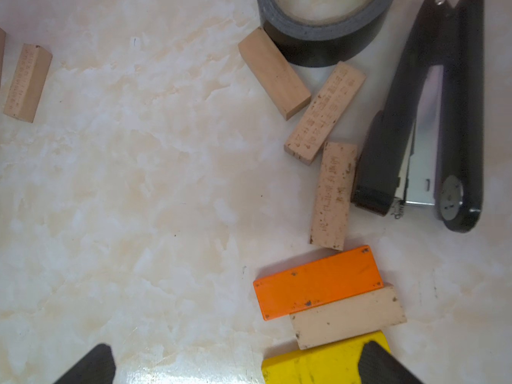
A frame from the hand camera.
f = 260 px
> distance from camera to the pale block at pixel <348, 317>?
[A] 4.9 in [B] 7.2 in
B
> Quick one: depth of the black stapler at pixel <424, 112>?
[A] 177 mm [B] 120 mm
A
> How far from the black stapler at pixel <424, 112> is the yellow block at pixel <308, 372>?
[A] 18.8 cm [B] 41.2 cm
A
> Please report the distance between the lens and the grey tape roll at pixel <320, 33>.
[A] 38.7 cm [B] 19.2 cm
B
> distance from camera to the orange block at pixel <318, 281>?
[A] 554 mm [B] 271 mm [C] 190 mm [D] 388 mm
C
